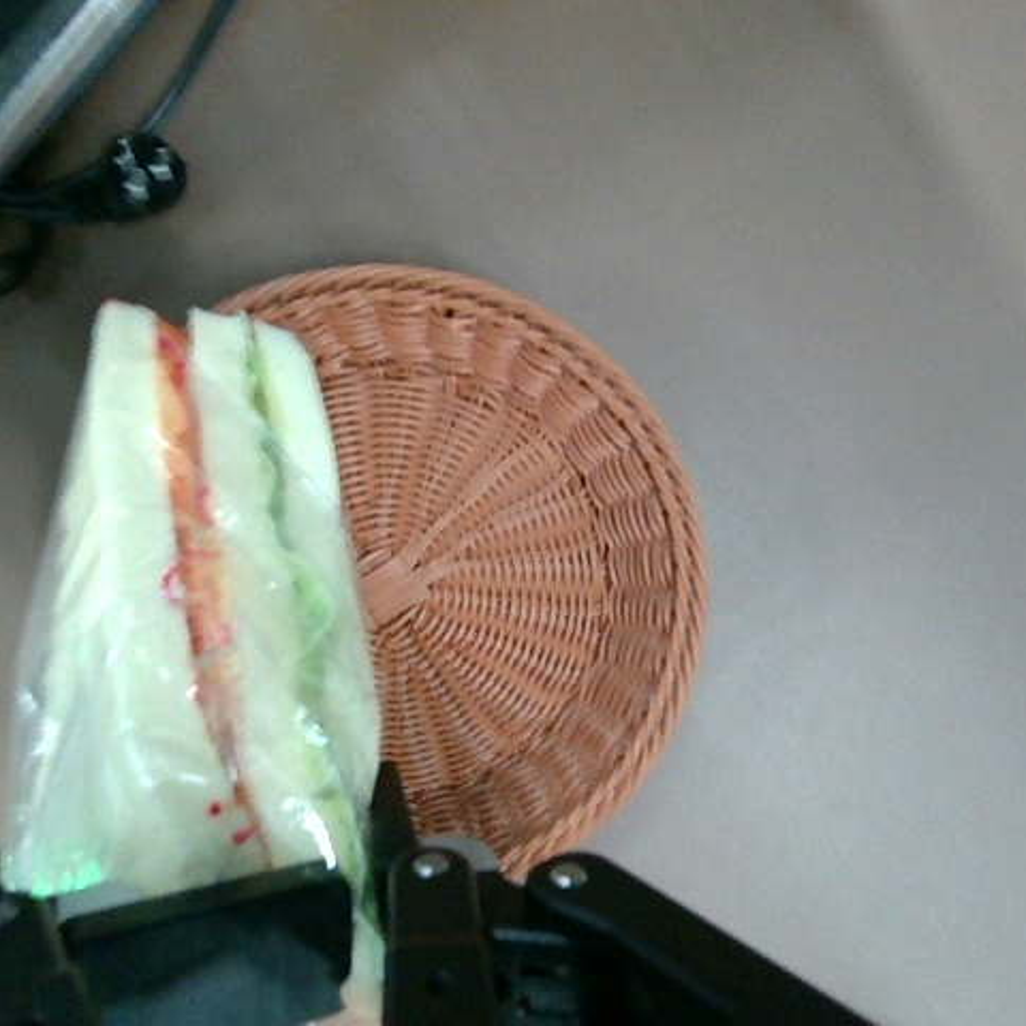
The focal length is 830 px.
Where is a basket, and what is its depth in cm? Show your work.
Pixel: (529, 554)
Endpoints: (403, 267), (610, 818)
Span in the image = √((610 - 403)² + (818 - 267)²) = 589 px
Actual span ≈ 26.9 cm
Depth = focal length × actual span / span in the image = 830 × 26.9 / 589 = 37.9 cm
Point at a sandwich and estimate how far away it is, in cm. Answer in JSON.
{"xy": [189, 620], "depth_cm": 13.8}
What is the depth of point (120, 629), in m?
0.134
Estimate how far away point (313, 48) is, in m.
0.399
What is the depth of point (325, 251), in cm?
40.8
